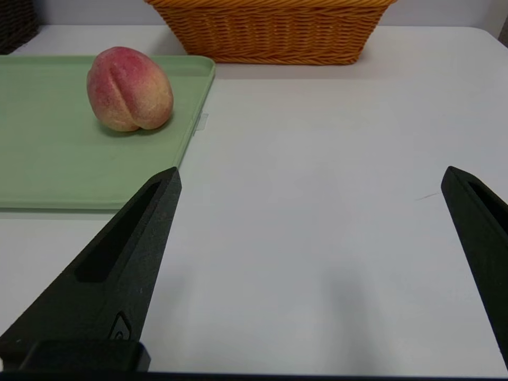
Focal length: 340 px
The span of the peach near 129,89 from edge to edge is 70 mm.
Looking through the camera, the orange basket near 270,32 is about 410 mm away.
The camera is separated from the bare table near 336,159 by 302 mm.
